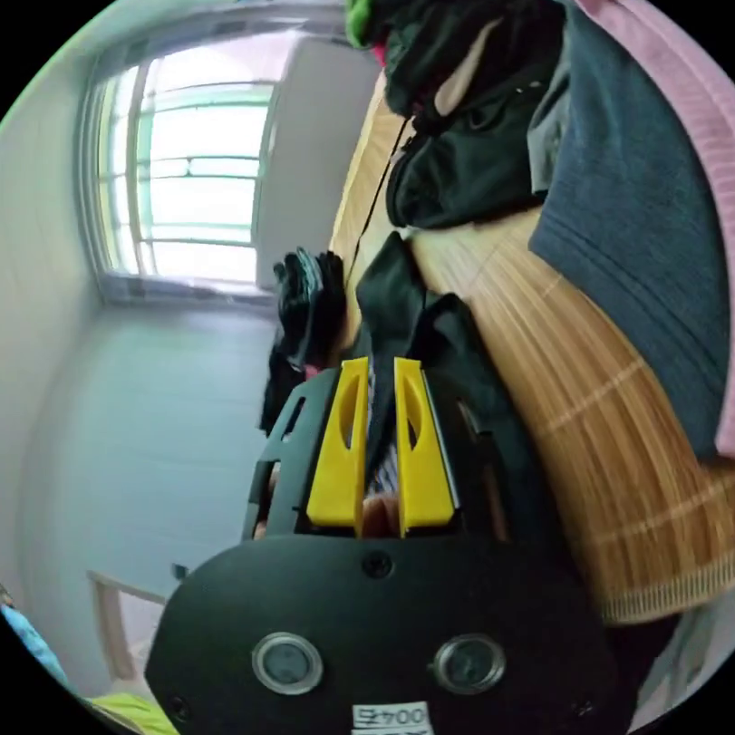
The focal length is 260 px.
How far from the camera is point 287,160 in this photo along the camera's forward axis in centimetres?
170.0

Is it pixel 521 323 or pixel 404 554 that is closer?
pixel 404 554

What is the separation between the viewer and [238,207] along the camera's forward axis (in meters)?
2.043

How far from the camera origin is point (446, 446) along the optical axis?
0.245 ft

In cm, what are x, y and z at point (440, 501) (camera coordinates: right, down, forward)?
(1.9, 3.6, 6.1)

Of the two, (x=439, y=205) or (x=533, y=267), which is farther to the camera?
(x=439, y=205)

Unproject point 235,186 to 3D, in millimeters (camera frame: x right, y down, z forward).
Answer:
(-1255, -1681, 1868)

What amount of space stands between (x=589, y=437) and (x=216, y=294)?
315.0cm

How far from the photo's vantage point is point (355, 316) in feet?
2.193

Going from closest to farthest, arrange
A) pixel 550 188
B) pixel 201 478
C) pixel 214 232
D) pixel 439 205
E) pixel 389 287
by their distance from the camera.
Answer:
pixel 550 188
pixel 439 205
pixel 389 287
pixel 201 478
pixel 214 232

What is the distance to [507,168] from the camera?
146 mm

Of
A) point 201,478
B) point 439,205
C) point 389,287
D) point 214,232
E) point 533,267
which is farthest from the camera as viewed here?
point 214,232

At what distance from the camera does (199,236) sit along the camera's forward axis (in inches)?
85.54

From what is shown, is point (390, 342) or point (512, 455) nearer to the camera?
point (512, 455)

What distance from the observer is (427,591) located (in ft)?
0.125

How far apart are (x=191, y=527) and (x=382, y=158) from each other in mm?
2347

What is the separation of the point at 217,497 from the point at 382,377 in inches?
76.87

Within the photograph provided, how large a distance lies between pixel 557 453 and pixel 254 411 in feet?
7.583

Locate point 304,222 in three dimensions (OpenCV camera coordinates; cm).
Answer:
(-61.0, -135.6, 215.7)

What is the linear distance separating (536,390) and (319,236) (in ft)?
8.440

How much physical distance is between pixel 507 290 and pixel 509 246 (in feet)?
0.124

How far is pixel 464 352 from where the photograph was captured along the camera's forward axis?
0.204 m

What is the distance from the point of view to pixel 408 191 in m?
0.296
